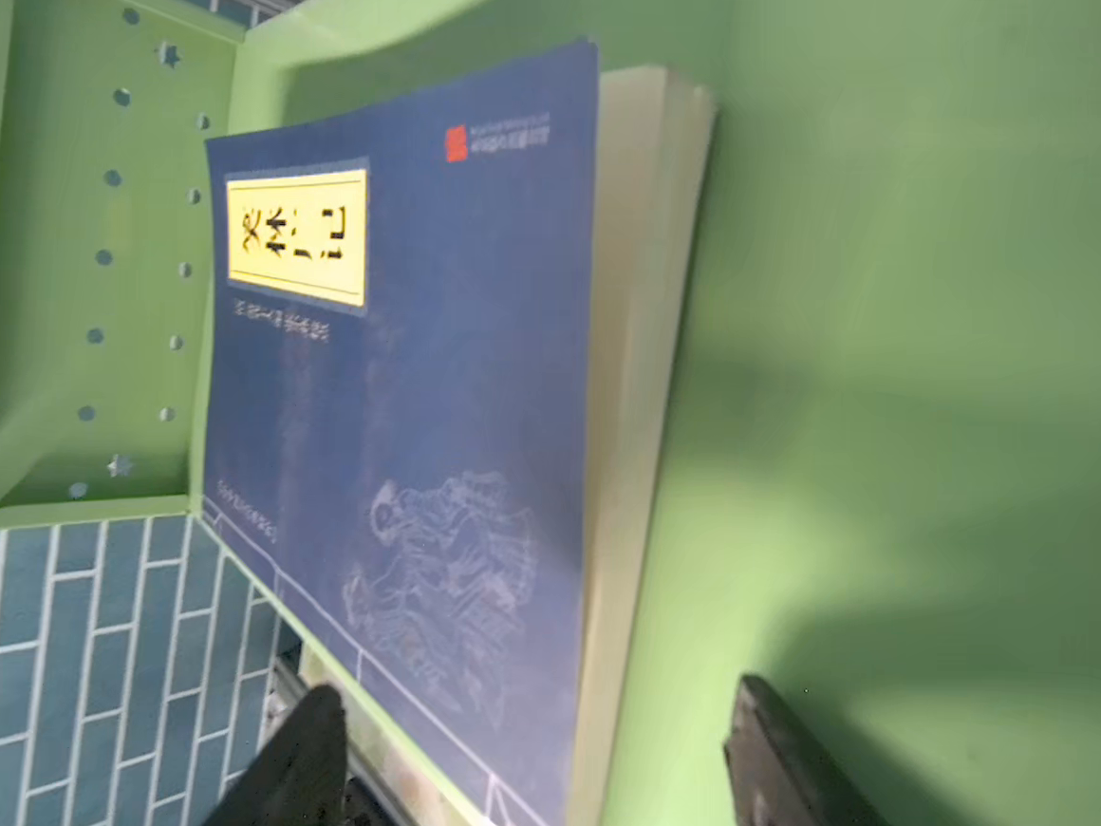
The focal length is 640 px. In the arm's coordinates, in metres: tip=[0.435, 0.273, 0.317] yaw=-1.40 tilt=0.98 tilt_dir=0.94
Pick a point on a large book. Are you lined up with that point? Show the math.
Large book: at (451, 237)
Going straight down, the gripper lands at: (582, 693)
Offset right in the picture ≈ -0.021 m
Offset up in the picture ≈ 0.074 m
Picture right, in the arm's axes = (cos(yaw), sin(yaw)) = (cos(-1.40), sin(-1.40)) = (0.170, -0.985)
Picture up, in the arm's axes = (-sin(yaw), cos(yaw)) = (0.985, 0.170)
Move = offset right * picture right + offset up * picture up = -0.021 * (0.170, -0.985) + 0.074 * (0.985, 0.170) = (0.069, 0.033) m
New position = tip + move = (0.435, 0.273) + (0.069, 0.033) = (0.504, 0.306) m
Distance to move = sqrt(0.069^2 + 0.033^2) = 0.076 m
Lined up (within 0.02 m)? 0.076 >= 0.02, so no
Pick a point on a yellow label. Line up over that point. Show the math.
Yellow label: at (293, 217)
Going straight down, the gripper lands at: (582, 693)
Offset right in the picture ≈ -0.092 m
Offset up in the picture ≈ 0.097 m
Picture right, in the arm's axes = (cos(yaw), sin(yaw)) = (cos(-1.40), sin(-1.40)) = (0.170, -0.985)
Picture up, in the arm's axes = (-sin(yaw), cos(yaw)) = (0.985, 0.170)
Move = offset right * picture right + offset up * picture up = -0.092 * (0.170, -0.985) + 0.097 * (0.985, 0.170) = (0.080, 0.107) m
New position = tip + move = (0.435, 0.273) + (0.080, 0.107) = (0.515, 0.380) m
Distance to move = sqrt(0.080^2 + 0.107^2) = 0.134 m
Lined up before moving (within 0.02 m)? 0.134 >= 0.02, so no
